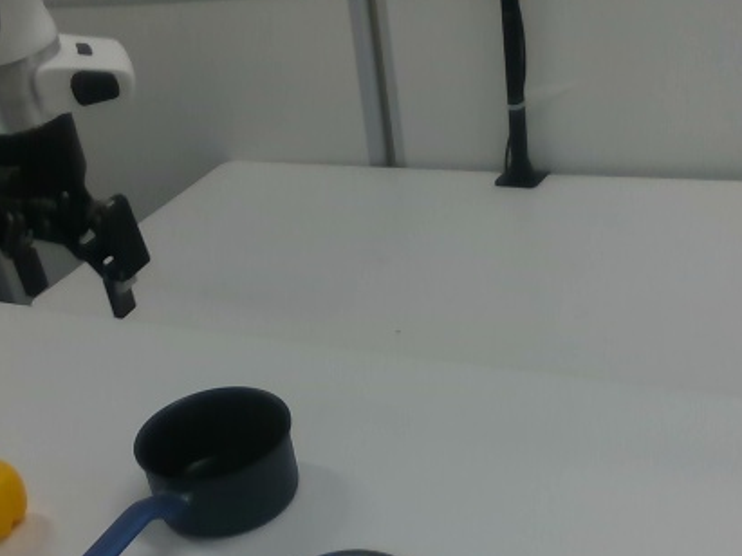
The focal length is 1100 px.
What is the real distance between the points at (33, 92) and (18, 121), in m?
0.022
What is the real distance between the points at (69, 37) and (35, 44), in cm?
5.9
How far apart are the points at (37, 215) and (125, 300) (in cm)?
9.1
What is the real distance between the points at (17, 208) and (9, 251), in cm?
5.0
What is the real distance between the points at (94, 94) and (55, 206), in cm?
9.6
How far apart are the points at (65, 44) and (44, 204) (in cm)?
11.9
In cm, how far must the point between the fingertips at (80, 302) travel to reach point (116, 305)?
5.3
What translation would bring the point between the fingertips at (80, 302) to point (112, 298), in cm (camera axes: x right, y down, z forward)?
3.6, 0.1, -4.1
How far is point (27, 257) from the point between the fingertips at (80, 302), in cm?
5.6
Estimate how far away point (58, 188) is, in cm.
79.8
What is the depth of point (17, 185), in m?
0.787
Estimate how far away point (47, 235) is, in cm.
84.5
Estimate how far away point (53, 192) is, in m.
0.797
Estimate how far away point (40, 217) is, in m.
0.835
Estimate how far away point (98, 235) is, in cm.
85.1
